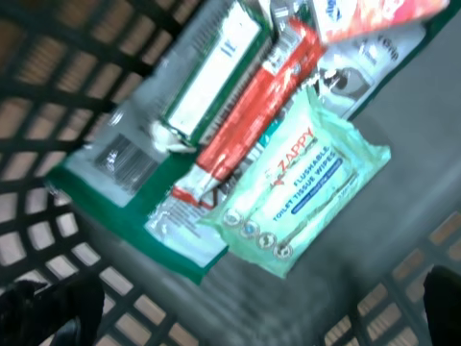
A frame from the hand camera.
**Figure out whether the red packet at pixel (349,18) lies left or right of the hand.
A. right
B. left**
A

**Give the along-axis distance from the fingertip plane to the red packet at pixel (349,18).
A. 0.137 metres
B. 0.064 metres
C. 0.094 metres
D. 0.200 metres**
A

